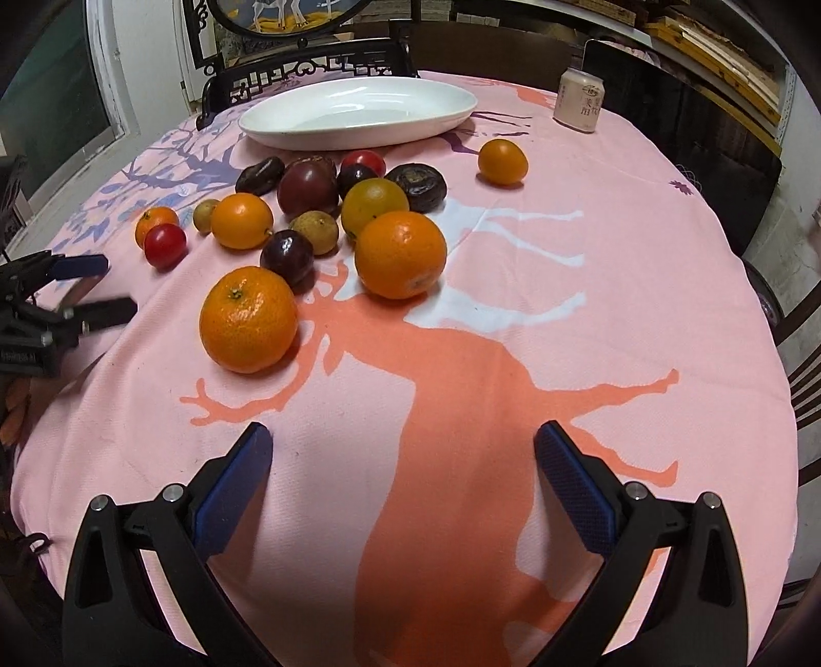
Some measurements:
Flicking between left and right images of a stereo camera here, which would appear to jump less: the red tomato at (369, 158) or the can at (580, 98)?
=> the can
A cursor meant for the yellow-green fruit at (314, 226) was placed on the can at (580, 98) by mistake. Which direction, as seen in this photo, corrects it: right or left?
=> left
Sweeping the can at (580, 98) farther from the big tangerine at (400, 258): fingers go on which side of the can at (580, 98), right or left, in the camera view?
=> left
